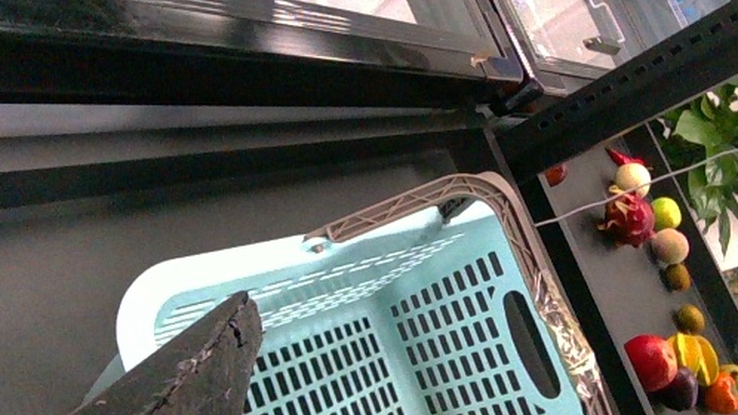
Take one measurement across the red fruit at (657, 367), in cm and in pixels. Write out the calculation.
Real size ~ 9.6 cm
Edges: (642, 335), (666, 386)
Size in the image = sqrt((666 - 642)**2 + (386 - 335)**2) = 56 px
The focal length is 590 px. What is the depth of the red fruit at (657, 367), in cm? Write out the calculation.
Depth = focal length * real size / size in the image = 590 * 9.6 / 56 = 101.1 cm
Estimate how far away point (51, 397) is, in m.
0.409
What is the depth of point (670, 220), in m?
1.459
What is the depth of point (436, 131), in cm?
81.3
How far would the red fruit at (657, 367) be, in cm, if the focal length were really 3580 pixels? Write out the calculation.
Depth = focal length * real size / size in the image = 3580 * 9.6 / 56 = 613.7 cm
